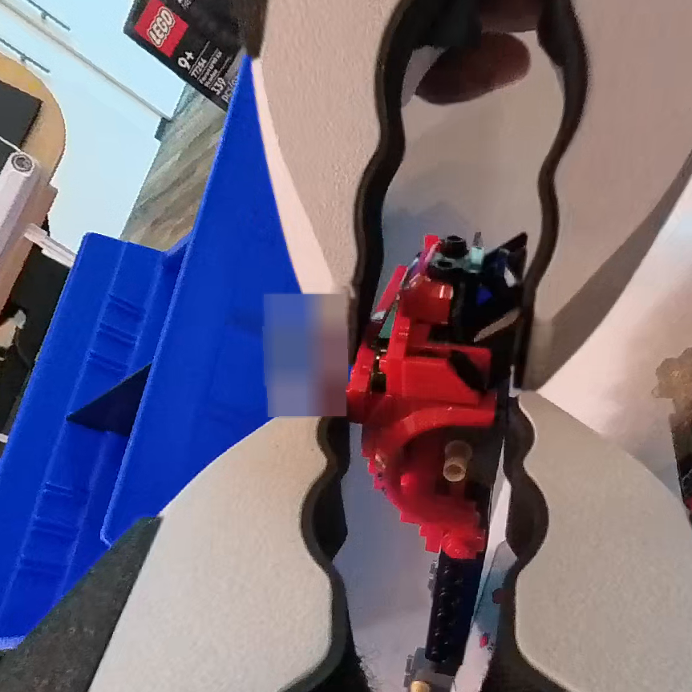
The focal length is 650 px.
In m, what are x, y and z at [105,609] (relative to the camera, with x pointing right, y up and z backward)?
(-0.029, -0.033, -0.079)

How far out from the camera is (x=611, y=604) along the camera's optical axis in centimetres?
7.1

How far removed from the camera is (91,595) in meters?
0.082

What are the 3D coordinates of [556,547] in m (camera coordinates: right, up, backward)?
(0.029, -0.027, -0.081)

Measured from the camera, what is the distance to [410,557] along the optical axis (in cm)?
25.0

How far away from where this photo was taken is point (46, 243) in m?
0.528

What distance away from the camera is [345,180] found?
123 millimetres

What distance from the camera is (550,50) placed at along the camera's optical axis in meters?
0.128

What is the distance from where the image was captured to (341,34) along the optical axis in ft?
0.390

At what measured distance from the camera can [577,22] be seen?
0.111 metres

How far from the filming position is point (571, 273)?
0.385ft
